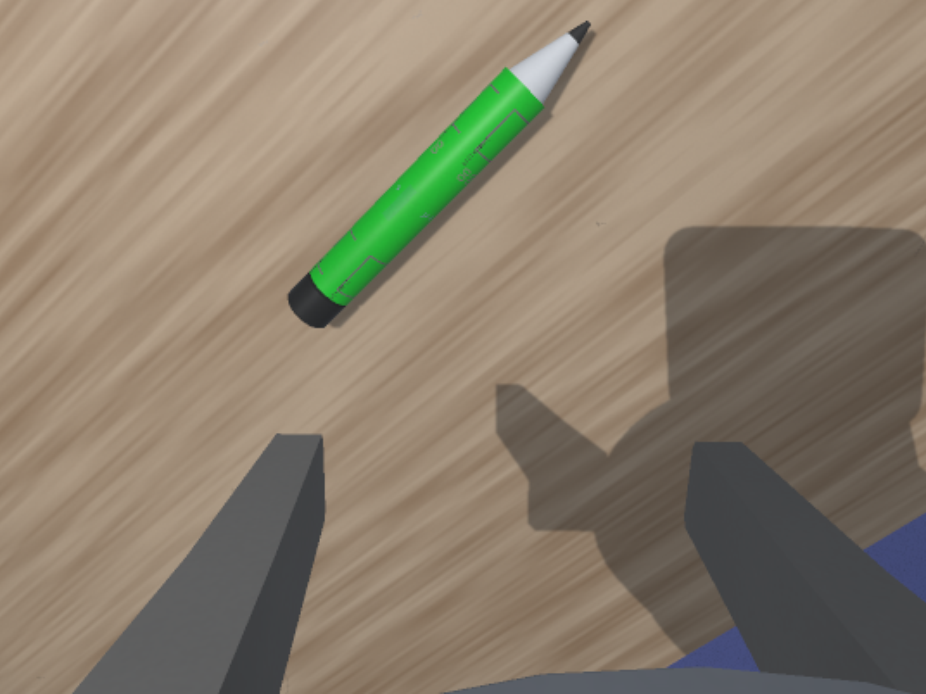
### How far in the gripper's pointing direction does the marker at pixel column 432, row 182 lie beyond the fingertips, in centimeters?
around 9.2 centimeters

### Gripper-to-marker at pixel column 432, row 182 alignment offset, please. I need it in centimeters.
1.2 centimeters left, 3.2 centimeters up

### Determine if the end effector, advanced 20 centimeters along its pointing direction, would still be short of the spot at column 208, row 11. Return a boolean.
false

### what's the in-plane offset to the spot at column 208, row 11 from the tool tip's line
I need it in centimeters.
7.1 centimeters left, 7.5 centimeters up

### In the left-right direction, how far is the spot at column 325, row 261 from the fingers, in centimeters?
4.2 centimeters left

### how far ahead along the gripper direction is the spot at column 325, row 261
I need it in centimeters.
around 9.8 centimeters

